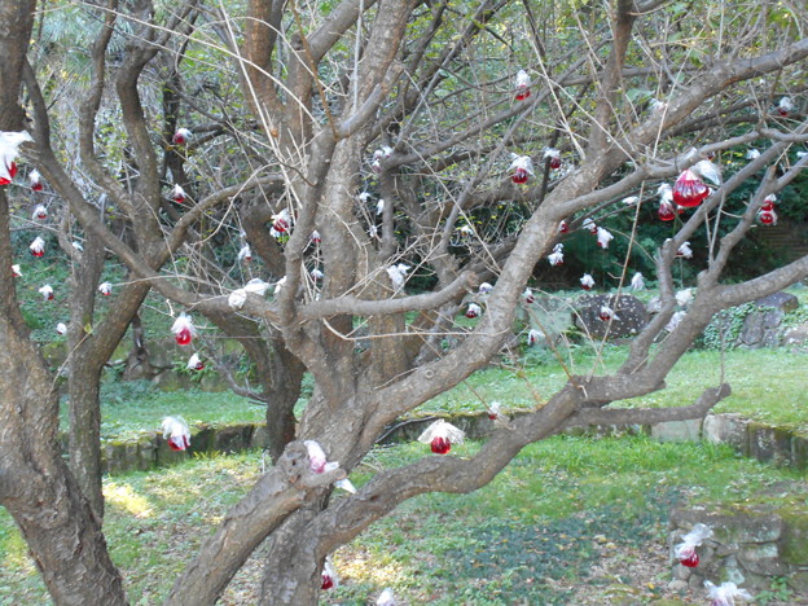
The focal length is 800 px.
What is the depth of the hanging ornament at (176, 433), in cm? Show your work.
Endpoints: (176, 415), (176, 451)
Physical span ≈ 13.9 cm
Apparent span = 451 - 415 = 36 px
Depth = focal length * physical span / apparent span = 800 * 13.9 / 36 = 308.9 cm
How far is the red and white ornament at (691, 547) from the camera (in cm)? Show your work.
Endpoints: (702, 523), (682, 565)
Physical span ≈ 20.1 cm
Apparent span = sqrt((702 - 682)^2 + (565 - 523)^2) = 47 px
Depth = focal length * physical span / apparent span = 800 * 20.1 / 47 = 342.1 cm
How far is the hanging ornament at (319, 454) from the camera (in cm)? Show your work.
Endpoints: (311, 439), (320, 473)
Physical span ≈ 9.8 cm
Apparent span = sqrt((320 - 311)^2 + (473 - 439)^2) = 35 px
Depth = focal length * physical span / apparent span = 800 * 9.8 / 35 = 224.0 cm
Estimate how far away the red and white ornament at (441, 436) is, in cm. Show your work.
Endpoints: (434, 421), (461, 444)
Physical span ≈ 12.6 cm
Apparent span = sqrt((461 - 434)^2 + (444 - 421)^2) = 35 px
Depth = focal length * physical span / apparent span = 800 * 12.6 / 35 = 288.0 cm
